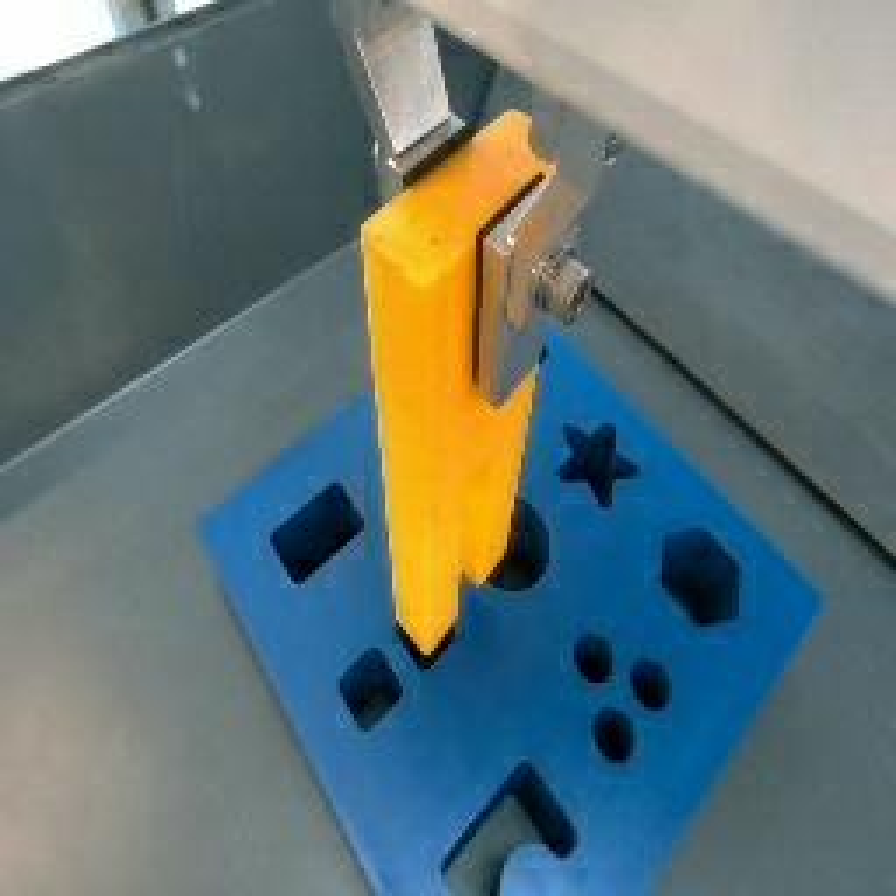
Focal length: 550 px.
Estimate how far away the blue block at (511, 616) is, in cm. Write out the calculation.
True size ≈ 22.4 cm
Edge pixels: (329, 799), (675, 452)
Size in the image = √((675 - 329)² + (799 - 452)²) = 490 px
Distance from the camera = focal length · true size / size in the image = 550 · 22.4 / 490 = 25.1 cm
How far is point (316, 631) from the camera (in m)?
0.256
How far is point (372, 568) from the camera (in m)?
0.272
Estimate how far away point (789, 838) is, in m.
0.264
